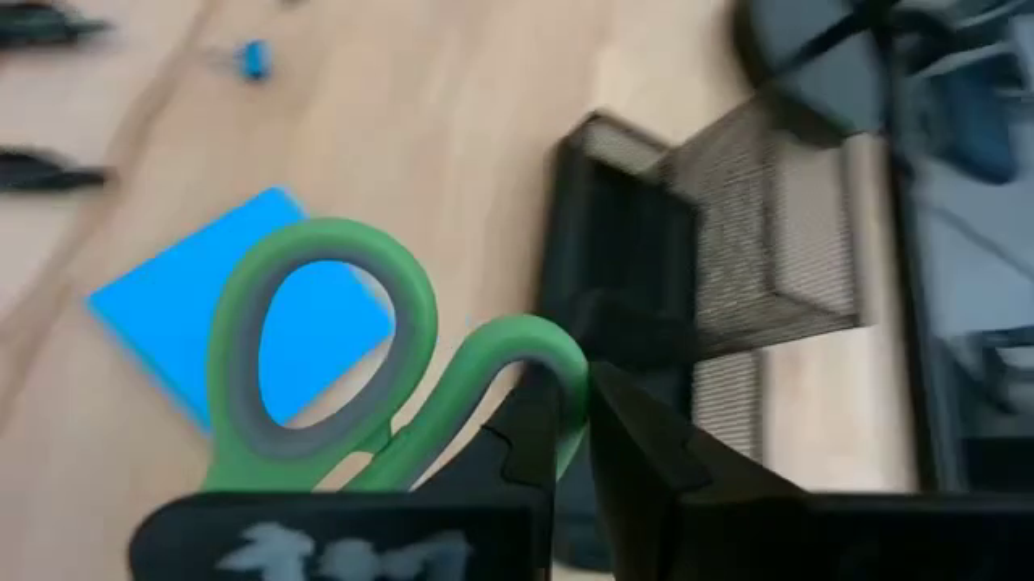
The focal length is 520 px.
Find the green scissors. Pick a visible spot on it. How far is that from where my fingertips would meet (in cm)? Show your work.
Where the fingertips would meet: pixel (569, 381), depth ≈ 10.9 cm
Green scissors: pixel (270, 457), depth ≈ 9.5 cm
Ahead = object depth - fingertip depth = 9.5 - 10.9 = -1.4 cm
Right of the fingertips ≈ -5.6 cm
Down from the fingertips ≈ 1.2 cm
Distance = sqrt(ahead^2 + right^2 + down^2) = sqrt((-1.4)^2 + (-5.6)^2 + 1.2^2) = 5.9 cm
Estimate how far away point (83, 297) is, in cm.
17.5
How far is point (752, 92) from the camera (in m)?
0.395
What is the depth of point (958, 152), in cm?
172.4
